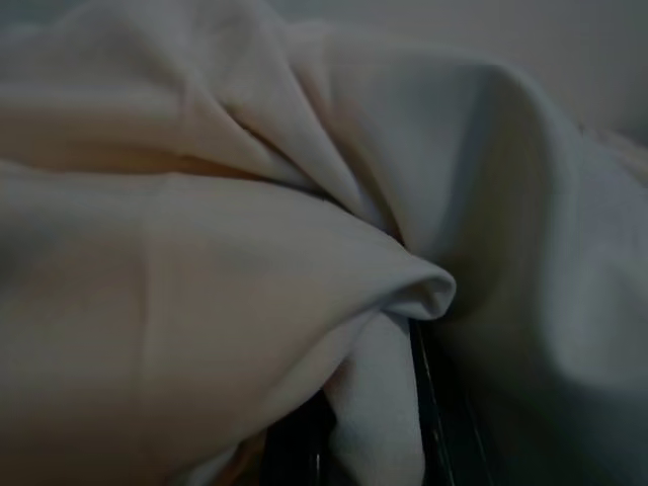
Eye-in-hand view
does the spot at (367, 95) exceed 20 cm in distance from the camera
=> no
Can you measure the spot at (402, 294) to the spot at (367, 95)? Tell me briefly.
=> 4.0 cm
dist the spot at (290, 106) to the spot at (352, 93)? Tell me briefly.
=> Straight line: 1.3 cm.
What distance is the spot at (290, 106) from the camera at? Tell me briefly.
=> I'd estimate 8.0 cm.
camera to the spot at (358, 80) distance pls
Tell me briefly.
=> Around 8.3 cm.
